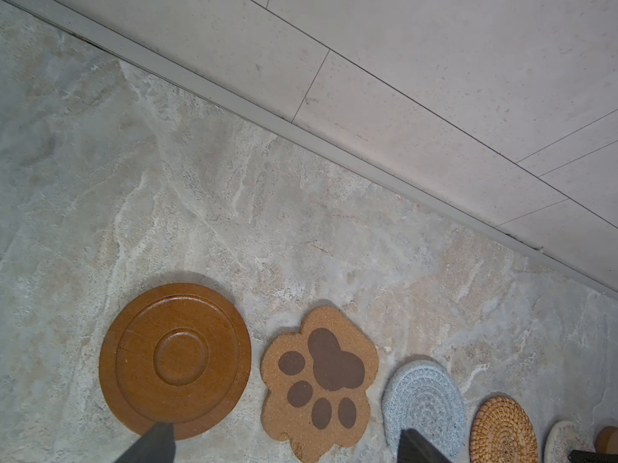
**Suppose the brown disc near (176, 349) stays put and the gripper edges left from the camera's view. Does the gap between them shrink?
(A) yes (B) no**
A

**Which of the image's two halves, right or left, should you print if you want the blue-grey knit round coaster near (421, 396) in the print?
(A) right (B) left**
A

**If the photo were rotated a quarter turn counterclockwise, would the brown disc end up nearer the bottom or top?
(A) bottom (B) top**
A

